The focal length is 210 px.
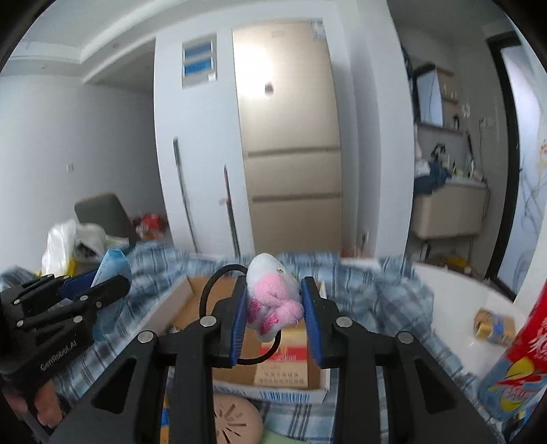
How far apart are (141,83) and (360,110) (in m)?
3.203

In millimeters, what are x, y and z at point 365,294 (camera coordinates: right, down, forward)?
(143, 104, 292)

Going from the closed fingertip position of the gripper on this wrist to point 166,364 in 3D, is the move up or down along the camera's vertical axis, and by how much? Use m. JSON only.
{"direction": "down", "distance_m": 0.017}

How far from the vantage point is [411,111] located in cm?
91.2

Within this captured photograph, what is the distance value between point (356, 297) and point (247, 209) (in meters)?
1.456

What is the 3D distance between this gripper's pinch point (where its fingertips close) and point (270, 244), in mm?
1107

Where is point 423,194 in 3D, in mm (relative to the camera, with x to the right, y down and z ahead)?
(970, -218, 1091)

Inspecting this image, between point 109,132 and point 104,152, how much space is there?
324 mm

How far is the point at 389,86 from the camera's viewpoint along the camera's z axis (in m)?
0.882

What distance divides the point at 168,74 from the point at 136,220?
215.3 cm

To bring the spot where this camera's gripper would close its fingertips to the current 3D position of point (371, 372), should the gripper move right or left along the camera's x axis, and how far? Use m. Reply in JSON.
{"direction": "right", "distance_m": 0.030}

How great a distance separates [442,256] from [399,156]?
131.5 cm

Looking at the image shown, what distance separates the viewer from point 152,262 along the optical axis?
1.448 feet

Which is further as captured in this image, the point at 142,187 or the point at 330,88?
the point at 142,187

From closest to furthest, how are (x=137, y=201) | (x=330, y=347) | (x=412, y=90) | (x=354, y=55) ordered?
(x=330, y=347) < (x=354, y=55) < (x=412, y=90) < (x=137, y=201)

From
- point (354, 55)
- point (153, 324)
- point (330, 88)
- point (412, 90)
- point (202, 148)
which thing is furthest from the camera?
point (412, 90)

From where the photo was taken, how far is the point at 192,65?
128.8cm

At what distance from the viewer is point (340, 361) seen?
0.210 feet

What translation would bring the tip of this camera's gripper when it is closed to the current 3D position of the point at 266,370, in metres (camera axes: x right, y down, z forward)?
(-0.009, 0.116, 0.059)

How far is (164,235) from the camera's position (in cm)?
275.0

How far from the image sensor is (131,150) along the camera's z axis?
2523mm

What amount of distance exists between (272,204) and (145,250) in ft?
2.559

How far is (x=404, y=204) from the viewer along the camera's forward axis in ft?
3.700

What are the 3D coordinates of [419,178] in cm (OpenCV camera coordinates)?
(91.9, -31.4, 106.1)

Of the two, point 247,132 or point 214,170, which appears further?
point 214,170

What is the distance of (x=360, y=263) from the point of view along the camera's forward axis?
425 millimetres
